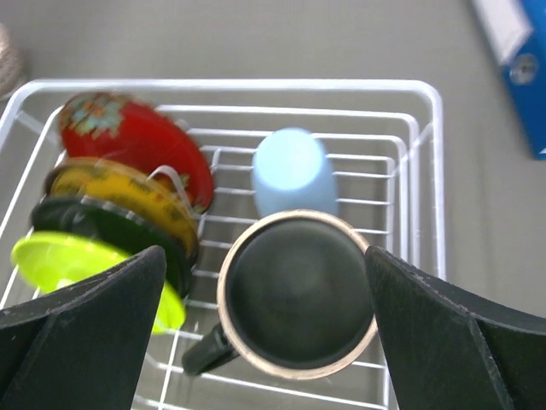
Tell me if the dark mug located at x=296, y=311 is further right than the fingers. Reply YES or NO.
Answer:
YES.
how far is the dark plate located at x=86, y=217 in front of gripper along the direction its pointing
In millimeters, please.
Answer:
81 mm.
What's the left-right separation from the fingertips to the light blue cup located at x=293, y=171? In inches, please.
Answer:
Right 0.7 in.
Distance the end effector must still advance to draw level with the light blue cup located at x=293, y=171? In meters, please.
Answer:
0.095 m.
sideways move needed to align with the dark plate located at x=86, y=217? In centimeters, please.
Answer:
Left 14.2 cm.
